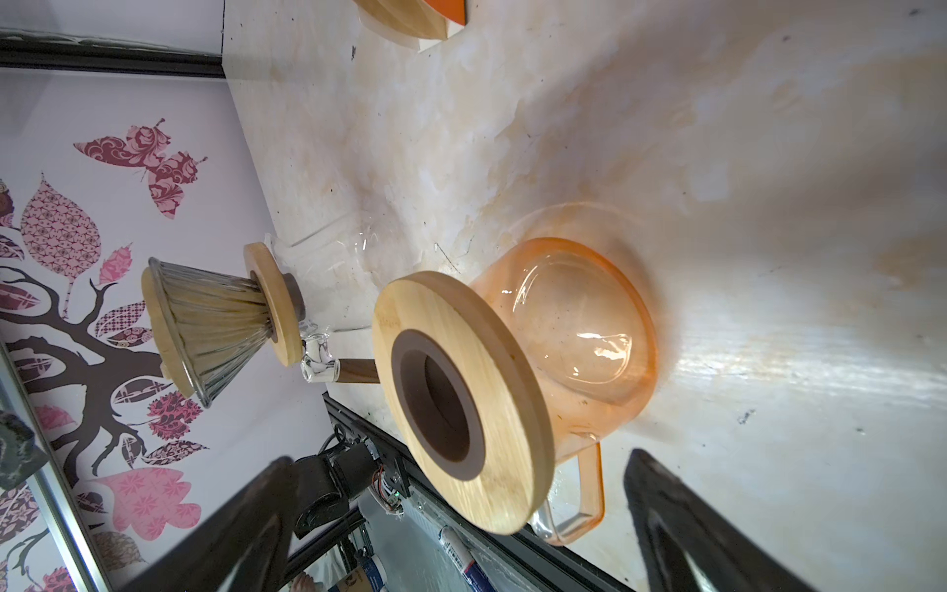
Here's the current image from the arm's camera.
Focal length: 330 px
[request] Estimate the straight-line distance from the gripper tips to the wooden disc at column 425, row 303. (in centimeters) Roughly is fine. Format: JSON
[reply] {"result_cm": 5}
